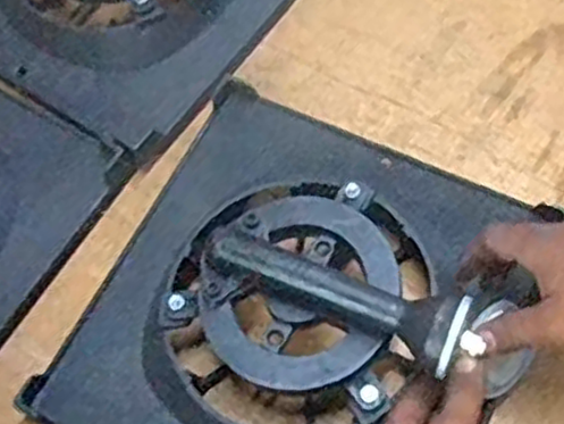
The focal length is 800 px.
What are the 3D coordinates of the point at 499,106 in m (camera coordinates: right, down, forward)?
(0.182, -0.089, 0.654)

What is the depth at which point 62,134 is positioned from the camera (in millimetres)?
674

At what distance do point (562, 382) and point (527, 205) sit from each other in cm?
13.3

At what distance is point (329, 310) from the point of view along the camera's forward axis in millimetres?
518

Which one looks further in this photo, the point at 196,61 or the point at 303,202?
the point at 196,61

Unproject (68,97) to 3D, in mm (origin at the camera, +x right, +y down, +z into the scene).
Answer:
(-178, -96, 691)

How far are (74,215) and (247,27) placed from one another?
211 mm

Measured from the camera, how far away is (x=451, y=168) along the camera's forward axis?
0.63 m

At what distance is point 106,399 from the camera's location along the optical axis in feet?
1.89

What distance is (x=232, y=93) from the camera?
0.65 metres

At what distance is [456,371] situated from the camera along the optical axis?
473mm

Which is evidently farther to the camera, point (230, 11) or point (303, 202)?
point (230, 11)

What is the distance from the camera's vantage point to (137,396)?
57.4 cm

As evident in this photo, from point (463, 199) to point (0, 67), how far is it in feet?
1.36

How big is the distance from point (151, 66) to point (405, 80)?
214 millimetres

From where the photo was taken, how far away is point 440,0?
0.70 metres

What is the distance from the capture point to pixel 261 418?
1.874 feet

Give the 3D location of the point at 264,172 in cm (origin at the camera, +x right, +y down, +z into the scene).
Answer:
(-1.3, -3.1, 63.5)

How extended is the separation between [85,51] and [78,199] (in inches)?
5.41

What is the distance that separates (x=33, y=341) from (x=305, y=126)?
0.26m
